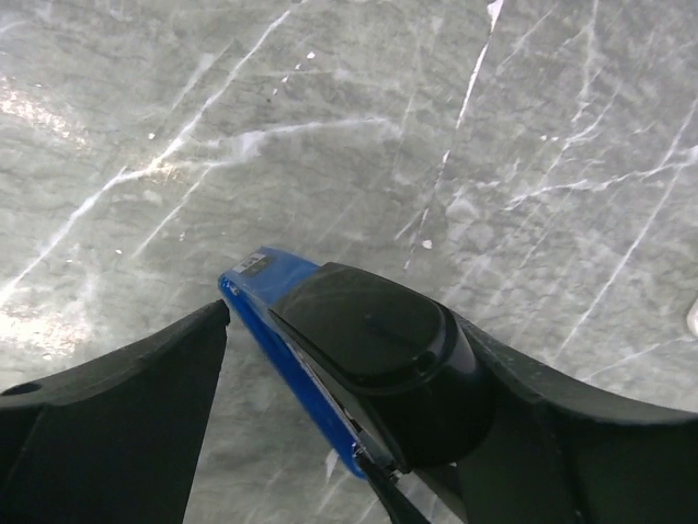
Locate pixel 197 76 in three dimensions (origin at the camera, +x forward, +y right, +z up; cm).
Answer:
(21.3, -7.5, 9.3)

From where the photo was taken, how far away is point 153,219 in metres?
0.208

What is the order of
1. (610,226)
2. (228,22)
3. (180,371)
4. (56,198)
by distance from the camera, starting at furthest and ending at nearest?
(610,226) → (228,22) → (56,198) → (180,371)

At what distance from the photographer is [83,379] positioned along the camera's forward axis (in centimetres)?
8.1

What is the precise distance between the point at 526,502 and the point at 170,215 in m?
0.192

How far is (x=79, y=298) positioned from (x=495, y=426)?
19.1 centimetres

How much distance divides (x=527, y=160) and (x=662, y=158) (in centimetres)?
14.7

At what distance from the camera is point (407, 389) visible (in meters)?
0.079

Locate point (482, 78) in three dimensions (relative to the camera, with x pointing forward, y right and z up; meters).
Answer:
(0.279, 0.087, 0.120)

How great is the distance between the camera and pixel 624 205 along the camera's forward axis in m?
0.337

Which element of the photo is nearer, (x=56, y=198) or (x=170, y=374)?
(x=170, y=374)

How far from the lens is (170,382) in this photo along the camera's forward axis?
103 millimetres

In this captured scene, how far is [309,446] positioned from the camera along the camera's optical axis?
0.801ft

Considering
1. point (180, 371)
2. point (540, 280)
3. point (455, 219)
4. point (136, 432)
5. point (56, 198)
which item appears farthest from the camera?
point (540, 280)

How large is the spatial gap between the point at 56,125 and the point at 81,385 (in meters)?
0.163

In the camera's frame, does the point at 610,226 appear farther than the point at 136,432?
Yes

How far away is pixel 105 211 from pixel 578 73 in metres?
0.323

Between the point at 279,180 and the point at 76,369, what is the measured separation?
159 mm

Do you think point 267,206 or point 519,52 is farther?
point 519,52

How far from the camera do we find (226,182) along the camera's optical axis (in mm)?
220

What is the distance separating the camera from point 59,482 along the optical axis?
0.065 meters

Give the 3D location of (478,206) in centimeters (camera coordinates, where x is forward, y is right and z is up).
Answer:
(28.2, 8.5, 3.6)

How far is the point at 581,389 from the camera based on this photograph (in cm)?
7.9
